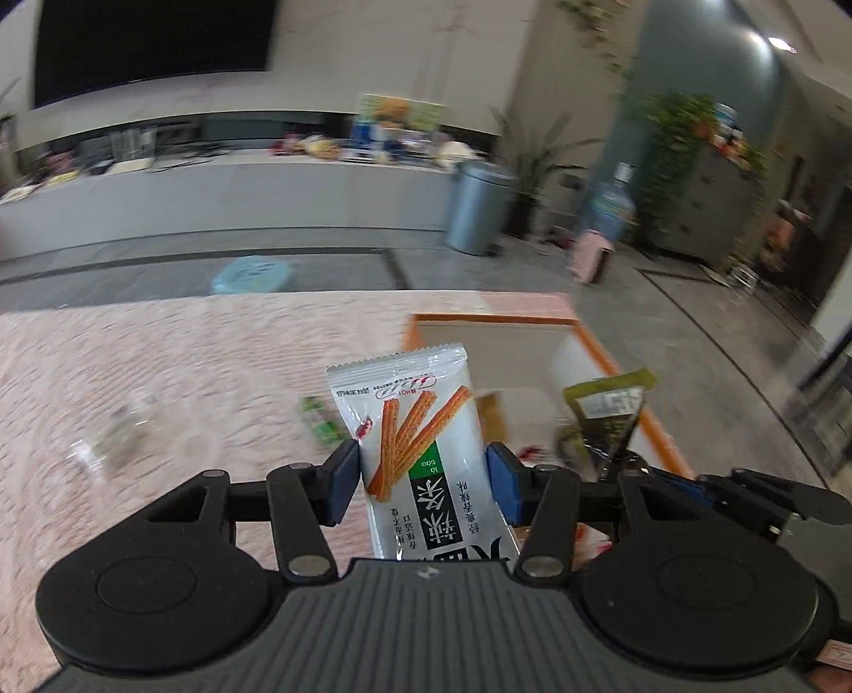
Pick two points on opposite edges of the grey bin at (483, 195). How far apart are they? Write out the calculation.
Real span ≈ 25.0 cm
Opposite edges: (452, 203), (508, 213)
Span in the image = √((508 - 452)² + (213 - 203)²) = 57 px
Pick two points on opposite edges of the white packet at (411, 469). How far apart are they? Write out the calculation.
Real span ≈ 4.5 cm
Opposite edges: (364, 482), (483, 451)
Span in the image = √((483 - 364)² + (482 - 451)²) = 123 px
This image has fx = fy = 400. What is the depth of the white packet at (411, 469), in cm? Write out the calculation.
Distance from the camera = focal length × real span / span in the image = 400 × 4.5 / 123 = 14.6 cm
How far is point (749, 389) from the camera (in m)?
1.482
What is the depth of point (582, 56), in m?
1.598
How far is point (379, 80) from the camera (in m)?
1.482
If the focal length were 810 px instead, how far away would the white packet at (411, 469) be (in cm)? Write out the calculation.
Distance from the camera = focal length × real span / span in the image = 810 × 4.5 / 123 = 29.6 cm
